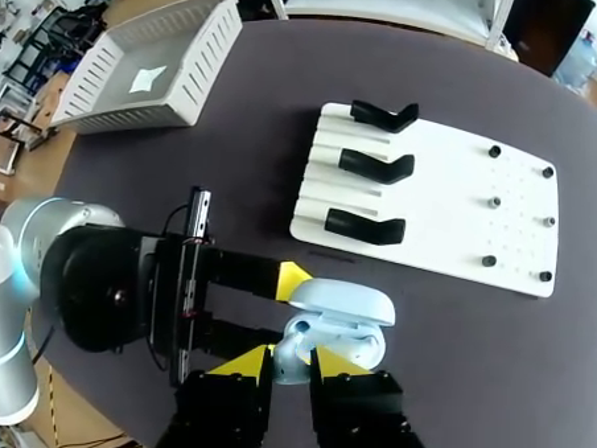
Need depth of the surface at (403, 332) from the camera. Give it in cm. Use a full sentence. Measured from the camera, the surface at (403, 332) is 23.5 centimeters away.
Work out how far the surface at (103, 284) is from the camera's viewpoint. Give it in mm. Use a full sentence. The estimated depth of the surface at (103, 284) from the camera is 115 millimeters.
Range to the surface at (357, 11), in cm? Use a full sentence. Relative to the camera, the surface at (357, 11) sits at a depth of 113.4 centimeters.
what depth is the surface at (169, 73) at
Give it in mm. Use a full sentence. The distance from the camera to the surface at (169, 73) is 386 millimeters.
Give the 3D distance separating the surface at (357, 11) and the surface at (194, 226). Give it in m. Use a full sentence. Taking depth into account, the surface at (357, 11) and the surface at (194, 226) are 1.535 meters apart.
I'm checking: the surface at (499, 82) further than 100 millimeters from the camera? Yep.
